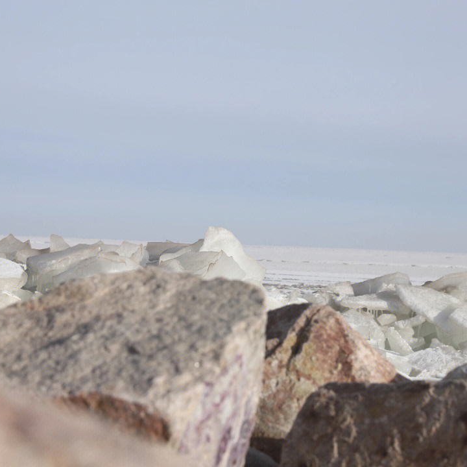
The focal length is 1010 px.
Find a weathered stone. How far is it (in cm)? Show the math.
Location: (309, 366)
Endpoints: (251, 442), (346, 322)
Span in pixels = √((346 - 251)² + (442 - 322)²) = 153 px
Physical span ≈ 62.3 cm
Distance = focal length × physical span / span in pixels = 1010 × 62.3 / 153 = 411.3 cm
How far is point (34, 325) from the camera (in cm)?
350.5
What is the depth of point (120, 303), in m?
3.549
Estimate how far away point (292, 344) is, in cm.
408.8
